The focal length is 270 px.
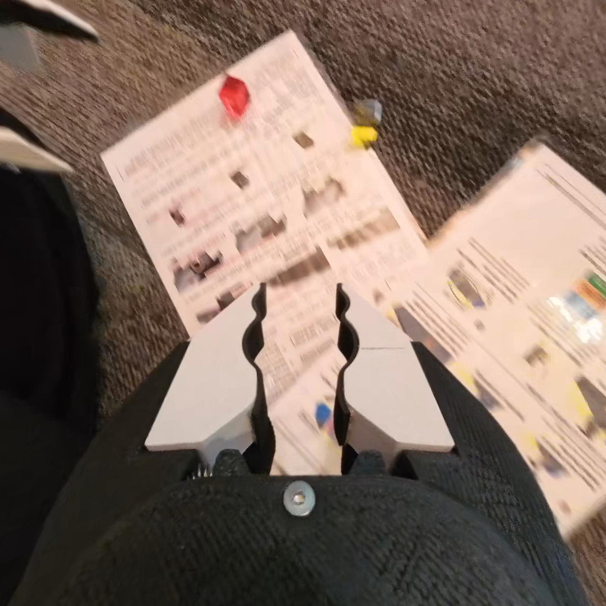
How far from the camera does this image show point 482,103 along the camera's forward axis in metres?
0.302

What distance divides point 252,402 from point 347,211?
0.277 metres

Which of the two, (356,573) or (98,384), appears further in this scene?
(98,384)

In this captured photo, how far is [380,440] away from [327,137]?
338 mm

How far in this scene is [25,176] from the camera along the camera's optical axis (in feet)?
0.836

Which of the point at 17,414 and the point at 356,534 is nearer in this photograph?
the point at 356,534

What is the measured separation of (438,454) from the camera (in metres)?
0.060

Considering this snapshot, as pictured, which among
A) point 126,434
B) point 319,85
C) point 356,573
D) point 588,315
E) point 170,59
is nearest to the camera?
point 356,573

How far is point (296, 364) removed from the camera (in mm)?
301

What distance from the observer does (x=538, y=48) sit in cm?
30.0

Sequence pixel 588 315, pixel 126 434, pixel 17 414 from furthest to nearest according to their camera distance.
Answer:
1. pixel 588 315
2. pixel 17 414
3. pixel 126 434

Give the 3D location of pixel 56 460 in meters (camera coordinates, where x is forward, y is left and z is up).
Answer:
(0.247, 0.229, -0.147)

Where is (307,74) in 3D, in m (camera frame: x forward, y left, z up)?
(0.326, -0.005, 0.268)

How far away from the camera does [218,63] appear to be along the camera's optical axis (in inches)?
13.37

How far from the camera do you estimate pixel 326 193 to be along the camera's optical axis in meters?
0.313

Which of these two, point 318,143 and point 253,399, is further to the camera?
point 318,143

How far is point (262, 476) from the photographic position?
5.3 cm

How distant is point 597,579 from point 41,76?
0.850m

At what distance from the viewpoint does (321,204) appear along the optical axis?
1.027 feet

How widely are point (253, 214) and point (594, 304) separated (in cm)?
36.9

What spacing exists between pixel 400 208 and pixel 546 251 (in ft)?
0.506

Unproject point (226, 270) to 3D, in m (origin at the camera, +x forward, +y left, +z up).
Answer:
(0.319, 0.090, 0.037)

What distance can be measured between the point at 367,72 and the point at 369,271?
0.752 feet
